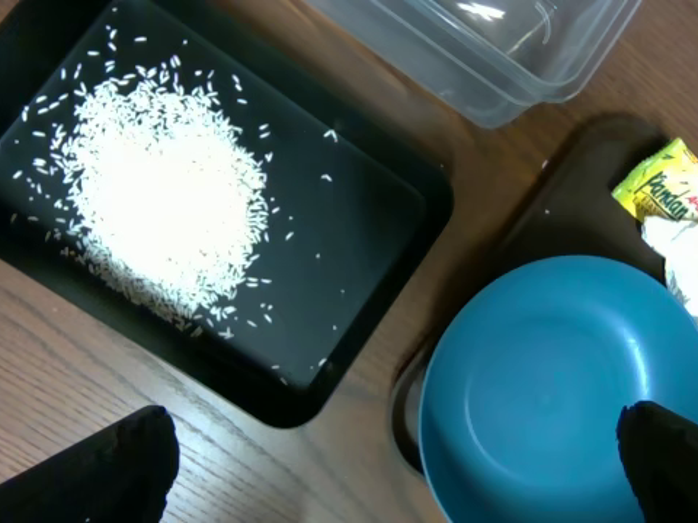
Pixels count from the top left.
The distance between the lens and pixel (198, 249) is 12.6 in.
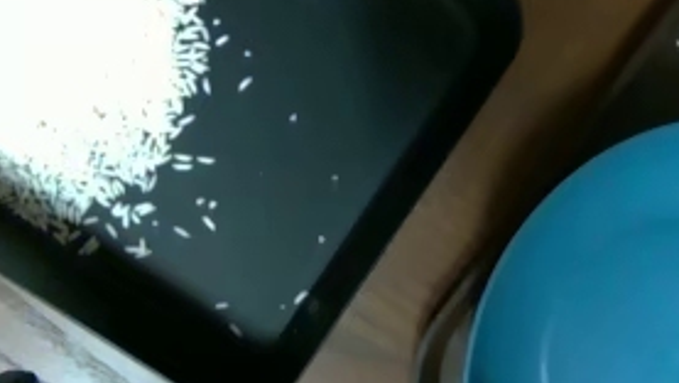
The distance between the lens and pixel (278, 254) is 12.7 in.
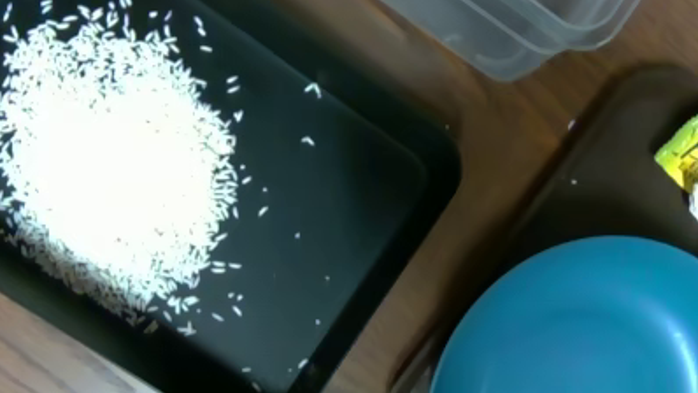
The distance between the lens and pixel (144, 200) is 12.5 in.
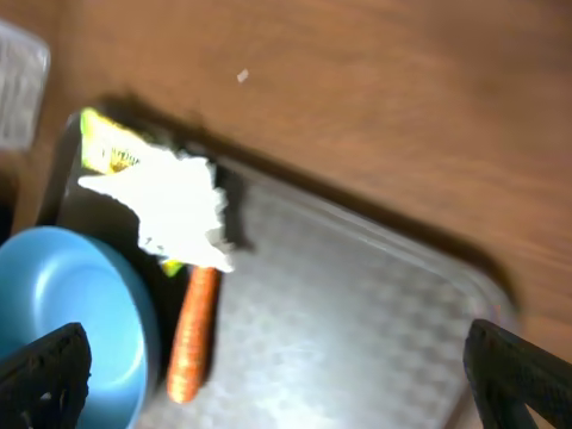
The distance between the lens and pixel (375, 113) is 11.1 in.
